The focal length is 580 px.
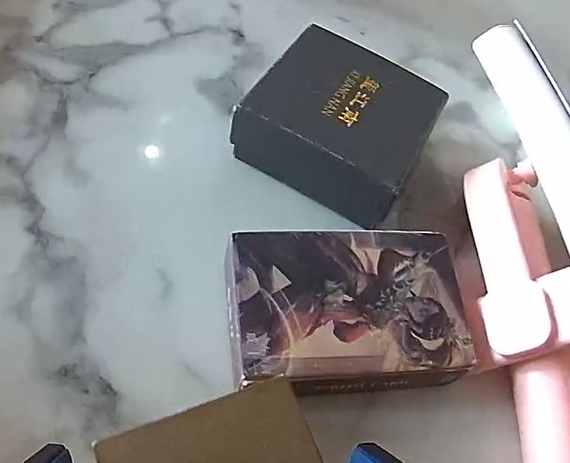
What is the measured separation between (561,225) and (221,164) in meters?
0.150

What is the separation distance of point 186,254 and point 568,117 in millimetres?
180

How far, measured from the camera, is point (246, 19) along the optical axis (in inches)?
12.41

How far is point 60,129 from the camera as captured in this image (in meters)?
0.252

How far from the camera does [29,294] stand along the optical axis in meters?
0.208

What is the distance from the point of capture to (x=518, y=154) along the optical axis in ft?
0.978

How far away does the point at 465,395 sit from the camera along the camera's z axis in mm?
218

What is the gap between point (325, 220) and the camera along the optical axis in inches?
9.84

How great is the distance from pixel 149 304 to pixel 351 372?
3.16 inches

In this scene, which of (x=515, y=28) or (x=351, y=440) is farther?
(x=515, y=28)

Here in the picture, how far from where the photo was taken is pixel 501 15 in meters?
0.374

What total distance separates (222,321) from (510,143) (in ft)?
0.621

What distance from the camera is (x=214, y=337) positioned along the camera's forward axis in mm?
213

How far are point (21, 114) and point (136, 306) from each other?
4.63 inches

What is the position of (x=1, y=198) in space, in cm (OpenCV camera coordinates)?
(-12.0, -1.7, 22.8)

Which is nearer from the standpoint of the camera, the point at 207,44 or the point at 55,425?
the point at 55,425

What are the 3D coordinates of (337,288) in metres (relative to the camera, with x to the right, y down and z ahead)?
(0.019, 0.020, 0.206)

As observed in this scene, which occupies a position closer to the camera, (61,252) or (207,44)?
(61,252)

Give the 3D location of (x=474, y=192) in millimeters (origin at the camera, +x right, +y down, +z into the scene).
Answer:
(79, -18, 235)

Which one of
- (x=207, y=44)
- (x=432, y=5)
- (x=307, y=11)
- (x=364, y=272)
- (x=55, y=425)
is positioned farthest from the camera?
(x=432, y=5)

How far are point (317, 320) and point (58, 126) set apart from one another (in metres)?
0.151

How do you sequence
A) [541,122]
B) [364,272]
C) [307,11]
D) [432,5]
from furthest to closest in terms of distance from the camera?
[432,5] → [307,11] → [541,122] → [364,272]

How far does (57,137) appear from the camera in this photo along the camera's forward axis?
250mm
